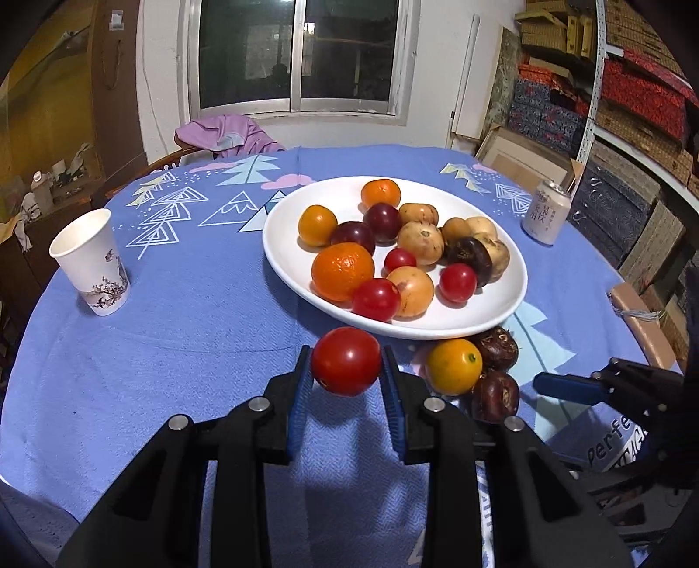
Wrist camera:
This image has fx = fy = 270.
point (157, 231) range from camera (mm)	282
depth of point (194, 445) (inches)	2.4
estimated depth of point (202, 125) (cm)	81.1
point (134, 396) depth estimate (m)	0.135
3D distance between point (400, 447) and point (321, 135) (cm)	141.4
